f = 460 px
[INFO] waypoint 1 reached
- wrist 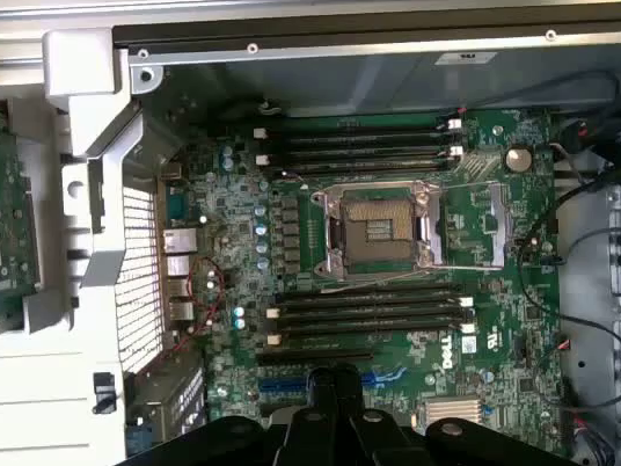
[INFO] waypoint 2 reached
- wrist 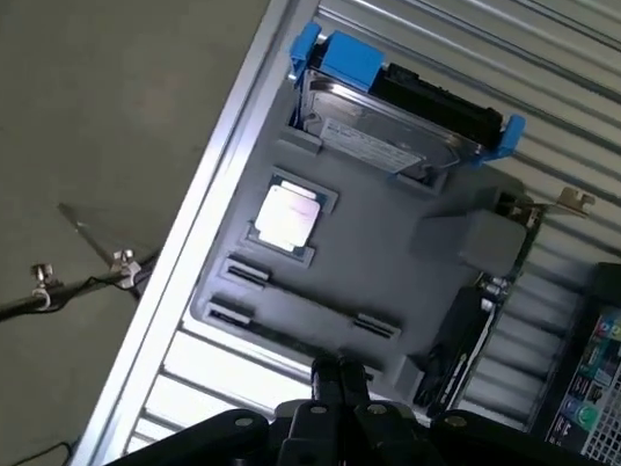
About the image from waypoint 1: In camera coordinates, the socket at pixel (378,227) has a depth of 0.360 m.
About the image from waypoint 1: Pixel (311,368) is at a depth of 0.360 m.
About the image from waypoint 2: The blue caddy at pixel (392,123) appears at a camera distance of 0.229 m.
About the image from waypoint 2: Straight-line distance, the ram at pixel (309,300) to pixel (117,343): 1.069 m.
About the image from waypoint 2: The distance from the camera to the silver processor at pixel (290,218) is 0.349 m.
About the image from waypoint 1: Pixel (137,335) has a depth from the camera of 0.259 m.
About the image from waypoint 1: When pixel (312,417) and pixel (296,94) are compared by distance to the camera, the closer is pixel (312,417).
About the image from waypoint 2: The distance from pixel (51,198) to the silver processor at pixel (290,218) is 1.132 m.
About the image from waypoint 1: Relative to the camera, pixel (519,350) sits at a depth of 0.364 m.
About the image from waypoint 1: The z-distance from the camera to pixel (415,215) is 0.359 m.
